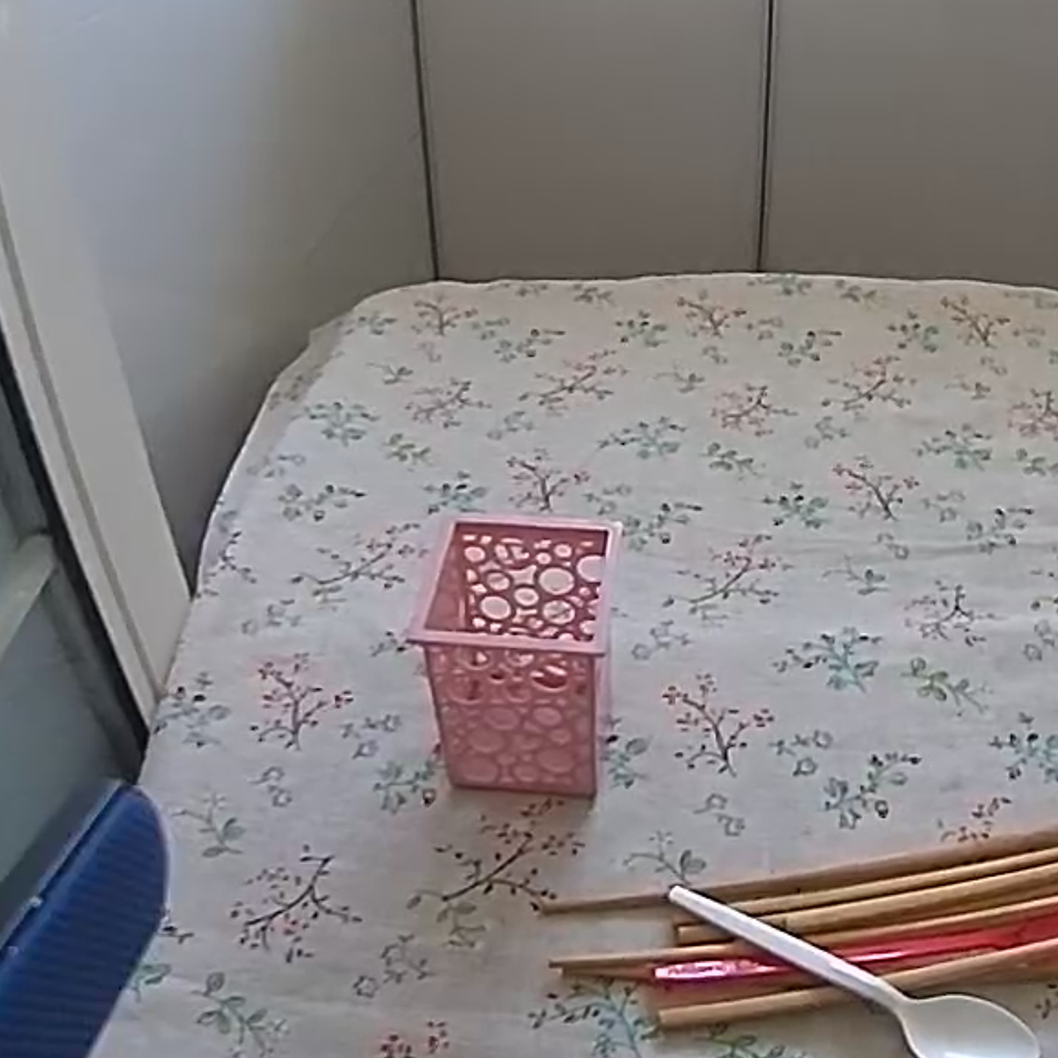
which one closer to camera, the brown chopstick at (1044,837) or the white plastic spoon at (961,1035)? The white plastic spoon is closest.
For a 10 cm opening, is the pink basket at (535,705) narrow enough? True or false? true
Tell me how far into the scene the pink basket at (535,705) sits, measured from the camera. The camera is 43.9 cm from the pink basket at (535,705).
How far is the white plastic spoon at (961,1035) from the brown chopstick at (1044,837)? About 10.7 cm apart.
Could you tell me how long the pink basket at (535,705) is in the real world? That's around 11.5 cm.
